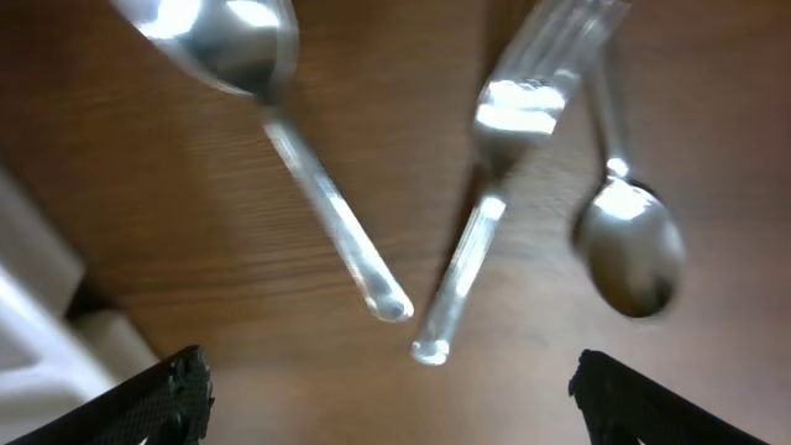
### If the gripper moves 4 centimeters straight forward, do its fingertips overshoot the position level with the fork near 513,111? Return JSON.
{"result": false}

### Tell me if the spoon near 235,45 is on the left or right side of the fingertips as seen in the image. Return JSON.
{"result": "left"}

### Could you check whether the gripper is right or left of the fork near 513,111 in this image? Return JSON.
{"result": "left"}

